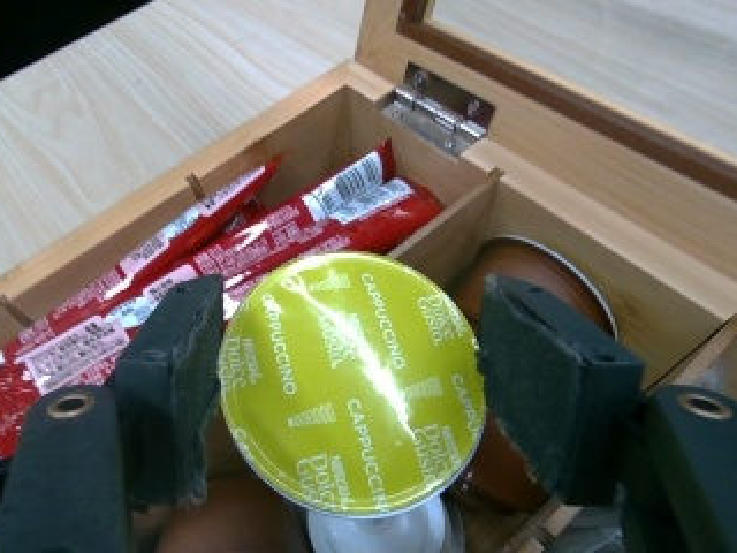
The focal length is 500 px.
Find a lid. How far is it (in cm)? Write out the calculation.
Pixel: (353, 395)
Endpoints: (222, 384), (482, 384)
Apparent size = 482 - 222 = 260 px
Real size ≈ 4.5 cm
Depth = focal length × real size / apparent size = 500 × 4.5 / 260 = 8.7 cm
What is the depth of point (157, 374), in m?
0.066
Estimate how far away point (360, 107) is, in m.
0.185
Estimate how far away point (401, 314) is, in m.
0.090
